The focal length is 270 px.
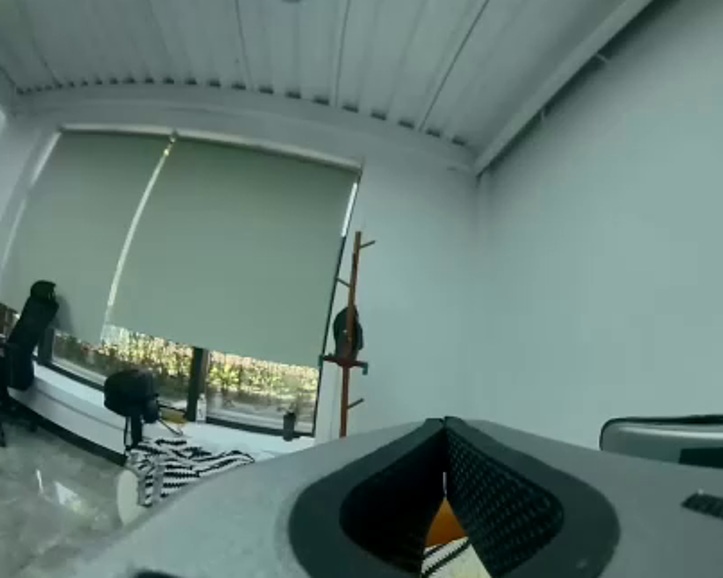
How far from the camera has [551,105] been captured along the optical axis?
1.330 metres

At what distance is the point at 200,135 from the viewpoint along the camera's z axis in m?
1.928

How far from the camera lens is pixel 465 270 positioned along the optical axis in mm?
1960

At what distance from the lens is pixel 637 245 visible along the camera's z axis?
2.406 ft

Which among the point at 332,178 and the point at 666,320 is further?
the point at 332,178

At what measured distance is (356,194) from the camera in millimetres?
1970

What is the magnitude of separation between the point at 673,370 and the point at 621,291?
0.391 meters

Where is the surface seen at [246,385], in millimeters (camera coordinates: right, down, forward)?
(-797, 640, 1821)

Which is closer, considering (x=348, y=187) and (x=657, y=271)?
(x=657, y=271)

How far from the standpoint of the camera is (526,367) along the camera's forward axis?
4.167ft

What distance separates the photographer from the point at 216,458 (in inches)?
49.34

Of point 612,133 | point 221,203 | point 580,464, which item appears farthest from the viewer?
point 221,203

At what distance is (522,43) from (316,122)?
152.5cm

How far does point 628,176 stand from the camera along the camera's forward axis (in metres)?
0.782

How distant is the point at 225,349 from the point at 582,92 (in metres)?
2.757

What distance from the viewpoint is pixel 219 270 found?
1.834 meters

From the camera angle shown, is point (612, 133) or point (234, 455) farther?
point (234, 455)

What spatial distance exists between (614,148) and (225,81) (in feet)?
8.843

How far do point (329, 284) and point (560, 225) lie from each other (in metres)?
1.505

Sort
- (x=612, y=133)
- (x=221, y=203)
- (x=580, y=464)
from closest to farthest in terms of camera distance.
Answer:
(x=580, y=464)
(x=612, y=133)
(x=221, y=203)

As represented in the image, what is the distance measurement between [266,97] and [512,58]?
1803 millimetres

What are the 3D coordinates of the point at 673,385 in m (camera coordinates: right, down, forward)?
(1.031, 0.347, 0.512)

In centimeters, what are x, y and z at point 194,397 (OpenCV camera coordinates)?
(-112.2, 69.4, 169.0)
